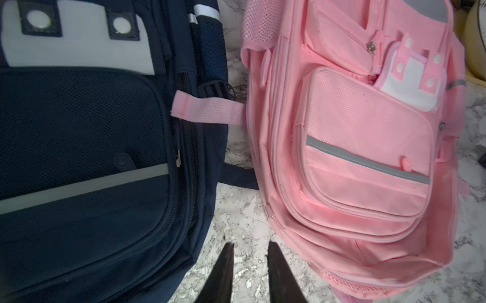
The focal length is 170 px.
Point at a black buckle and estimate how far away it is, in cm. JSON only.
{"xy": [216, 87], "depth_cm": 17.7}
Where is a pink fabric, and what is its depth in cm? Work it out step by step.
Position in the image: (221, 110)
Endpoints: (172, 104), (244, 116)
Apparent span = √((244 - 172)² + (116 - 104)²) = 73 px
Actual span ≈ 7.4 cm
Depth = focal length · actual span / apparent span = 170 · 7.4 / 73 = 17.2 cm
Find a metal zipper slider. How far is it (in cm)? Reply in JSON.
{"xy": [178, 160], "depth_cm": 16.0}
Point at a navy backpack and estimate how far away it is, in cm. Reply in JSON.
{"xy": [110, 171], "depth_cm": 14.0}
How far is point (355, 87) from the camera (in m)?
0.17
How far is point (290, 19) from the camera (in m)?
0.16
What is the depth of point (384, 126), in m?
0.18
